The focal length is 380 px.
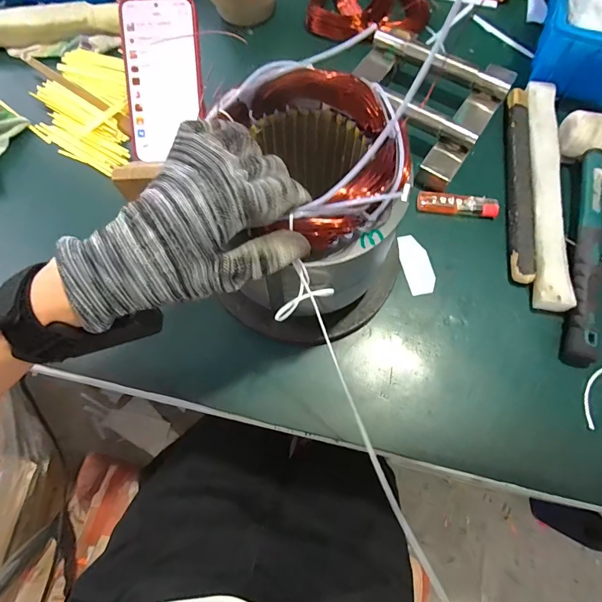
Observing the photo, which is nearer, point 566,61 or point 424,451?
point 424,451

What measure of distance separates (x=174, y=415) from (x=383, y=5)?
3.211 ft

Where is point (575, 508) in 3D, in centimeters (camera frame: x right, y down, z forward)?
(57.1, 43.2, 79.8)

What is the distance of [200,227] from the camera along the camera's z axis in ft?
0.662

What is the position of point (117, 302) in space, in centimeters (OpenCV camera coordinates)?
(-10.1, 0.1, 21.0)

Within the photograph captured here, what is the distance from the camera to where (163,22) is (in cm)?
40.3

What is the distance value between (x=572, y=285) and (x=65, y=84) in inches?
25.30

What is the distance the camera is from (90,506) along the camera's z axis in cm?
52.5

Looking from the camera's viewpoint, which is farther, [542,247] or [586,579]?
[586,579]

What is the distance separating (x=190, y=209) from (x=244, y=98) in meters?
0.122

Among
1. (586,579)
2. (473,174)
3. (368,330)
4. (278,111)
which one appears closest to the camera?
(278,111)

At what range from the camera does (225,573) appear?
40.1cm

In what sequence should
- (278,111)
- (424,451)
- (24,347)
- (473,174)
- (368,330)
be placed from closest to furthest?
(24,347) < (278,111) < (424,451) < (368,330) < (473,174)

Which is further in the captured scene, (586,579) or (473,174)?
(586,579)

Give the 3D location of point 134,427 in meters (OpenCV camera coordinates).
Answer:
(-0.445, 0.339, 1.026)

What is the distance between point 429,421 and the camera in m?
0.357

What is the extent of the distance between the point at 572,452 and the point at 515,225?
0.225m

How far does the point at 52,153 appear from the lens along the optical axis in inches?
18.62

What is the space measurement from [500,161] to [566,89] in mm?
140

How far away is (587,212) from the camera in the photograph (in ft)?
1.316

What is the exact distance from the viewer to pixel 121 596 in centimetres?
38.3

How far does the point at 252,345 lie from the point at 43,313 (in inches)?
7.72

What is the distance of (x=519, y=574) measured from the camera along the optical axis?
0.916 meters
